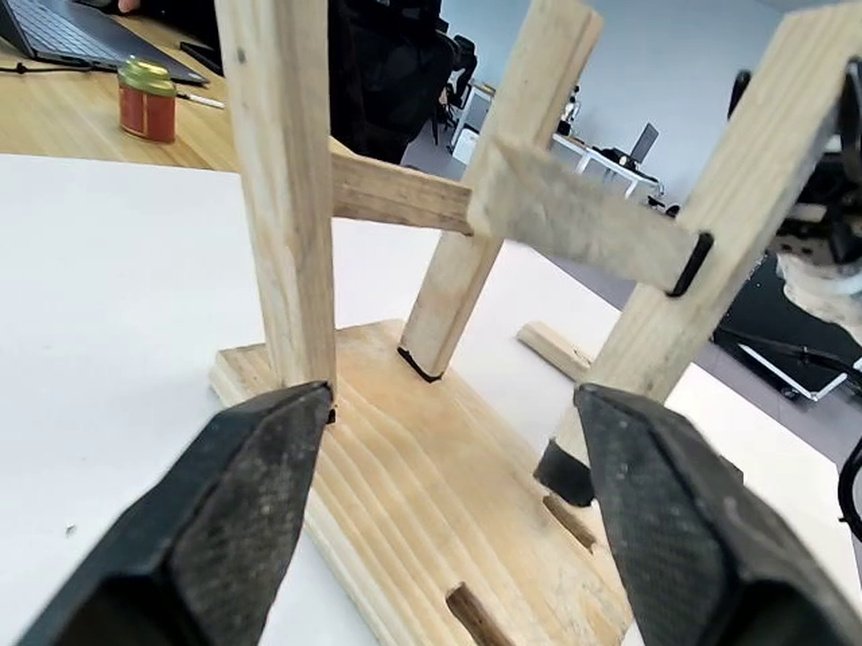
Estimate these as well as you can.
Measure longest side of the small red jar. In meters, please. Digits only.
0.077

